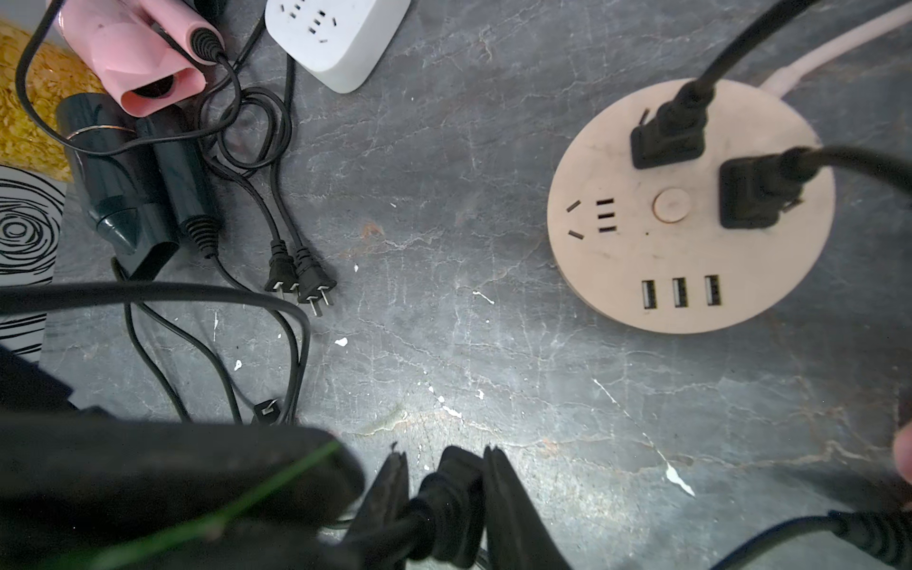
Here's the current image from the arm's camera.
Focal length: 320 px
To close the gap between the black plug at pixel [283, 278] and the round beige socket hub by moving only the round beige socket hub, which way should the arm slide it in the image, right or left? left
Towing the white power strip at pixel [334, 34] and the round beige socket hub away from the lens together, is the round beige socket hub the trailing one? yes
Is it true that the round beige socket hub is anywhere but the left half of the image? yes
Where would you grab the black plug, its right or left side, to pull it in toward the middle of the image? right
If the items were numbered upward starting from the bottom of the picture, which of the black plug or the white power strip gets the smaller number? the black plug
